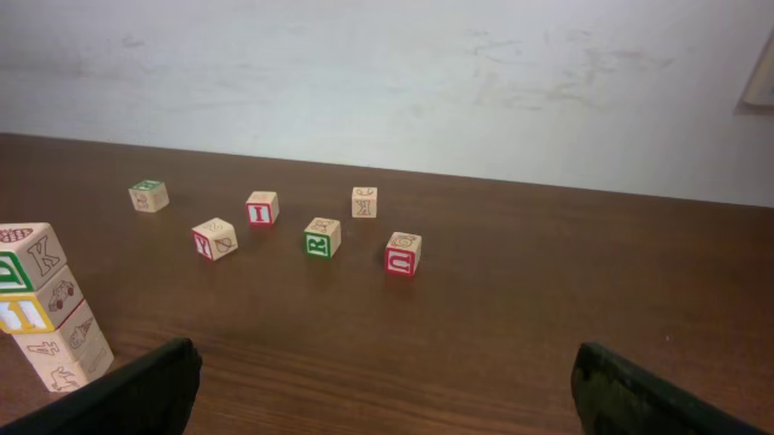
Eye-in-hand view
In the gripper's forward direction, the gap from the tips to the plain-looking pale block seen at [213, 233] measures 28.4 centimetres.
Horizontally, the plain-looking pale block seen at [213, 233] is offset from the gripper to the left.
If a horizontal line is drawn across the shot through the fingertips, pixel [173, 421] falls below it.
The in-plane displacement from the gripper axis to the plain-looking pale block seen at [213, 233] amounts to 17.6 centimetres to the left and 11.2 centimetres down.
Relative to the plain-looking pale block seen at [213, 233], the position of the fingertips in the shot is lower.
